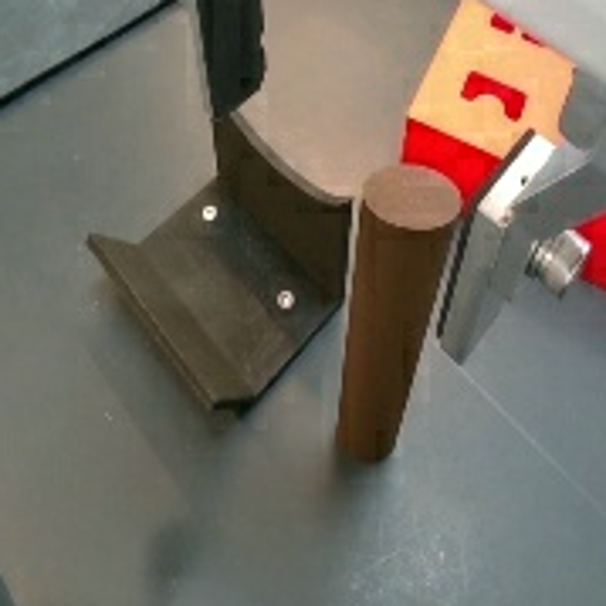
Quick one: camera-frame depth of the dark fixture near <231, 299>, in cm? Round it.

Around 34cm

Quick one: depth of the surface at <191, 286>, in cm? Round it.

Around 34cm

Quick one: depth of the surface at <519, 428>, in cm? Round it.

Around 31cm

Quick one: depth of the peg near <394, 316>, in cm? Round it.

Around 21cm

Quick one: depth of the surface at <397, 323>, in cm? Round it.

Around 21cm

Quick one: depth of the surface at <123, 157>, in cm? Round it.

Around 40cm

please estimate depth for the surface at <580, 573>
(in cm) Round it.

Around 27cm

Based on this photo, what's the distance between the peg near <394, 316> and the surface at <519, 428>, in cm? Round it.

Around 14cm

